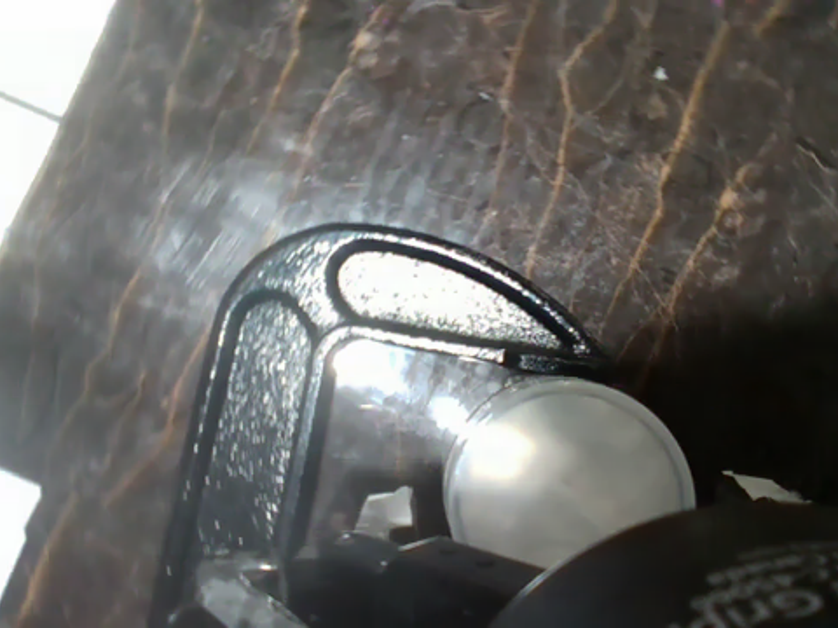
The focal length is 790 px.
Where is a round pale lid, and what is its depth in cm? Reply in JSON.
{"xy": [568, 470], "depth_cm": 22.1}
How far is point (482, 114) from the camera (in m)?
0.294
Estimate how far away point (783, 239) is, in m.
0.292
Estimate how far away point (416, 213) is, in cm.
29.3
